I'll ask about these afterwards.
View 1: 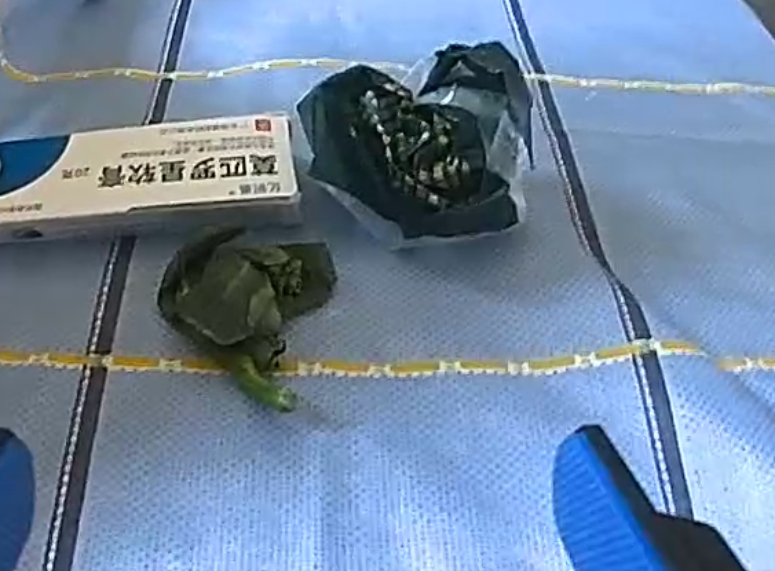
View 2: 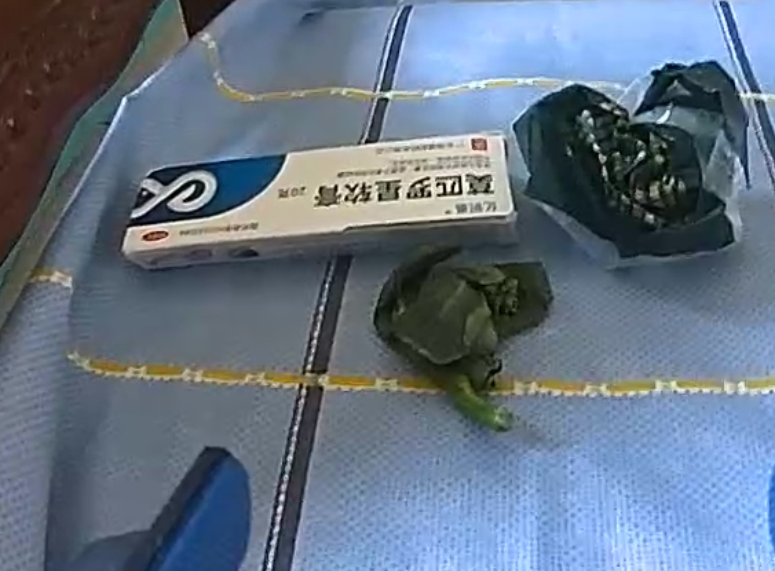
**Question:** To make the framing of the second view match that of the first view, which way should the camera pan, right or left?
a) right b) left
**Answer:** a)

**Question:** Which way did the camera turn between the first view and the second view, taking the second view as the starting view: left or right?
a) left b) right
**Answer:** b)

